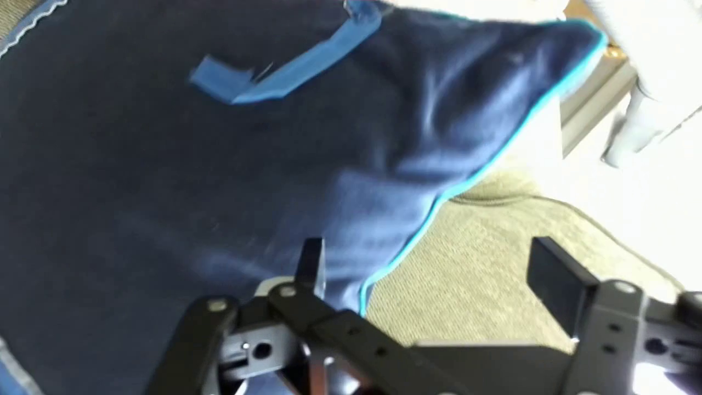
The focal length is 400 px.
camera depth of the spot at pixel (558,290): 14.0 cm
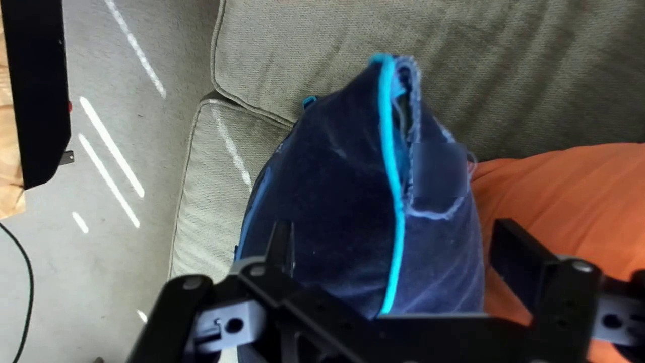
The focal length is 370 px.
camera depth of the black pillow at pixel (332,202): 15.8 cm
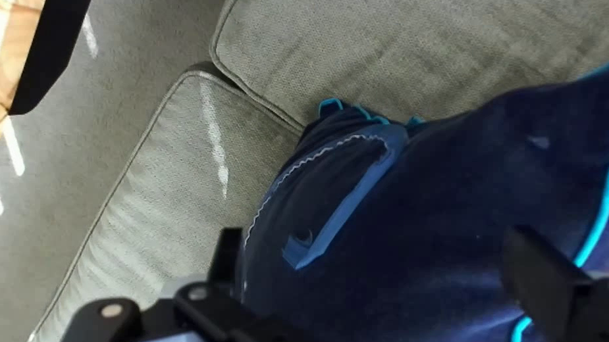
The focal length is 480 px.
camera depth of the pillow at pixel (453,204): 22.3 cm
